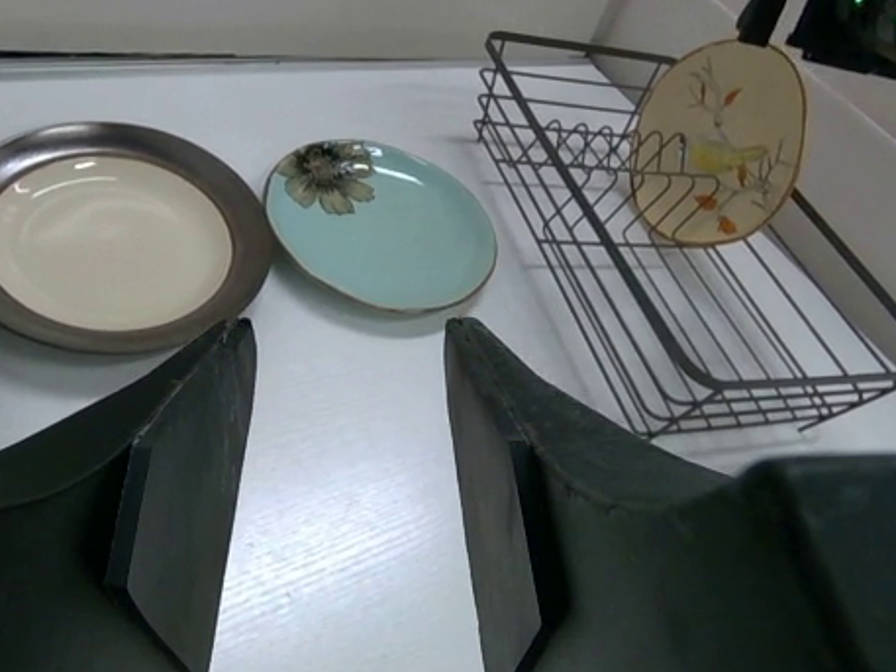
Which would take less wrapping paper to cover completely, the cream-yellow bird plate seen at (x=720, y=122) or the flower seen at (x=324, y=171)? The flower
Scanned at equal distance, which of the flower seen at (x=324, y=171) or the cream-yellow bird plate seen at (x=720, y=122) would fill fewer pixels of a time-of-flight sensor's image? The flower
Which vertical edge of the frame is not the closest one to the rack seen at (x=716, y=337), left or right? Left
